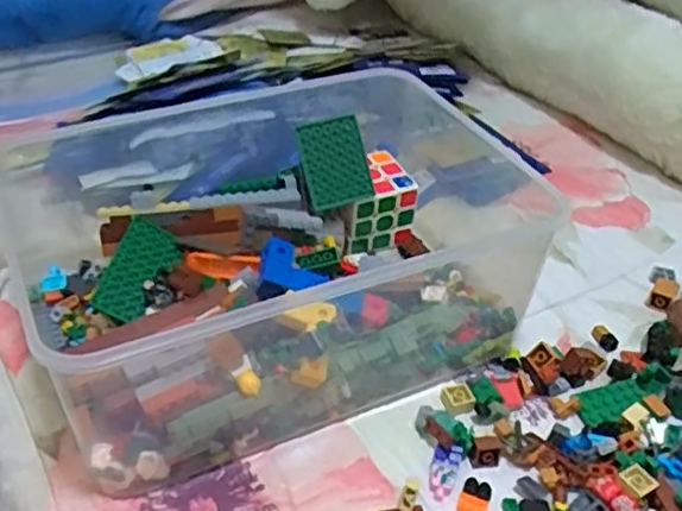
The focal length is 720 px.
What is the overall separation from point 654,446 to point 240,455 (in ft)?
0.795

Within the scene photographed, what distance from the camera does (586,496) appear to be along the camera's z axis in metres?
0.400

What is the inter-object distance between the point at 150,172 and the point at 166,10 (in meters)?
0.380

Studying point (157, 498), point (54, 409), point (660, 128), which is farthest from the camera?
point (660, 128)

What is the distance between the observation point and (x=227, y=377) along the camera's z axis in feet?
1.375

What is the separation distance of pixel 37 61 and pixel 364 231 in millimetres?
512

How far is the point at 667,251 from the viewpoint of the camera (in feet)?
1.942

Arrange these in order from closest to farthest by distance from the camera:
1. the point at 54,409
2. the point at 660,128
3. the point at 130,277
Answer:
1. the point at 54,409
2. the point at 130,277
3. the point at 660,128

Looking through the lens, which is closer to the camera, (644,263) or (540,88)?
(644,263)

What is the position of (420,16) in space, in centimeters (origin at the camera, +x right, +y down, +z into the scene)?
(9.6, -29.2, 87.7)

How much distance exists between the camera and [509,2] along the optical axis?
2.539 ft

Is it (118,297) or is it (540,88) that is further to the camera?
(540,88)

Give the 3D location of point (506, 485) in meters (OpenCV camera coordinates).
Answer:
(0.094, 0.131, 0.409)

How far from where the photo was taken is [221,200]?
52.8 cm

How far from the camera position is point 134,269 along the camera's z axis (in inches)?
19.44

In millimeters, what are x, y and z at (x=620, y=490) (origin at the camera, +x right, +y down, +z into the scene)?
(153, 129, 395)

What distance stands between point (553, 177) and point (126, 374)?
430 mm

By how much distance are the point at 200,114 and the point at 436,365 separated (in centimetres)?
27.7

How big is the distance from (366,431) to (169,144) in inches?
11.67

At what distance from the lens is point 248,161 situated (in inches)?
23.36

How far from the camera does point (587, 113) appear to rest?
0.711 metres

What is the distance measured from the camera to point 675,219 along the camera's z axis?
24.22 inches

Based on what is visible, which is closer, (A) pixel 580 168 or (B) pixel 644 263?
(B) pixel 644 263
